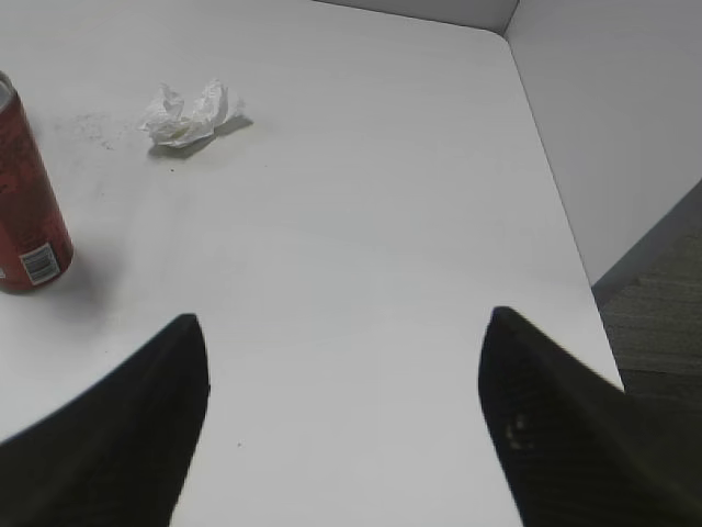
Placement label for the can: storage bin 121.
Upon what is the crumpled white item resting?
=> A white, flat surface
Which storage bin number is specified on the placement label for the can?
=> The label specifies storage bin 121.
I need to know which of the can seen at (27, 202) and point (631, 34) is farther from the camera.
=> point (631, 34)
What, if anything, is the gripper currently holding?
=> Nothing
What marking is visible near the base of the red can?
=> A barcode
